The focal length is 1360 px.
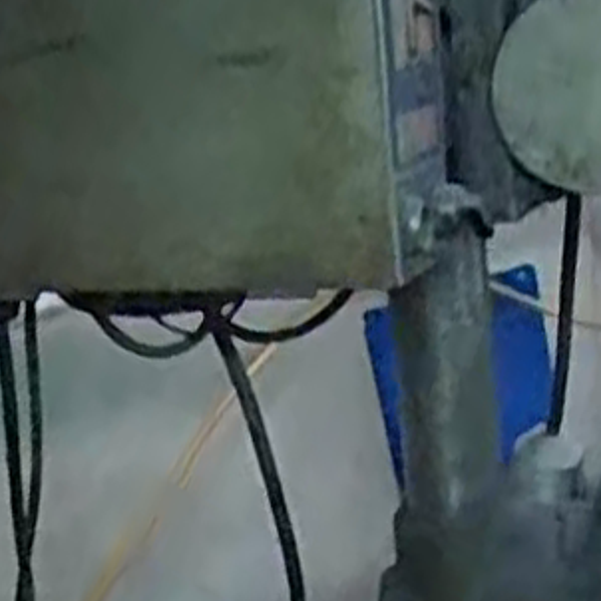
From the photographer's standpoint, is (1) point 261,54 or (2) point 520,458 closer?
(1) point 261,54

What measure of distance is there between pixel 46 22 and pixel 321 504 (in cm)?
68.3

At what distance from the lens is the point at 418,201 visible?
711mm

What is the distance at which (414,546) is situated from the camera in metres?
0.959

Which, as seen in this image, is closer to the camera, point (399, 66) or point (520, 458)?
point (399, 66)

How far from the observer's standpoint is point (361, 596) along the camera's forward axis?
1327 millimetres

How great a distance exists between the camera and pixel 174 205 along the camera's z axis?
2.368 ft

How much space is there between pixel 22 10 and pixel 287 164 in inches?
6.41

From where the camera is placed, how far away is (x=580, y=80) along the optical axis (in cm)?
78.8

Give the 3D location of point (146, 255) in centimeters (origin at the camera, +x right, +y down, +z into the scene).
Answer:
(-8.4, -2.4, 74.0)

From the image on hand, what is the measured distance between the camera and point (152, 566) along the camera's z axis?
4.363ft

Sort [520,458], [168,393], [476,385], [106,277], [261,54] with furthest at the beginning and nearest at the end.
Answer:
[168,393], [520,458], [476,385], [106,277], [261,54]

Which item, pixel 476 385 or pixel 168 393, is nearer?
pixel 476 385

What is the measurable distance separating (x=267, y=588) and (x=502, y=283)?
0.453m

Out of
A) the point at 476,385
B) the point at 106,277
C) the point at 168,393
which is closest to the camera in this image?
the point at 106,277

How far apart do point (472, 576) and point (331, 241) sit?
14.38 inches

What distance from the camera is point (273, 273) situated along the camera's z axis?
0.712m

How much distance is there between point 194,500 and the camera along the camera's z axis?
4.297 ft

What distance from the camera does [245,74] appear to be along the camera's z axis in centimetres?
68.6

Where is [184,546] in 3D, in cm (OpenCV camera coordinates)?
(-11.4, 24.1, 132.7)

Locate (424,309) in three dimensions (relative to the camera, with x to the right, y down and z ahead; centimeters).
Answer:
(7.7, 0.6, 85.1)

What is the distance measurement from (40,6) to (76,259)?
138 mm

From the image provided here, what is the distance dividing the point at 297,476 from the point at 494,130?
528 mm
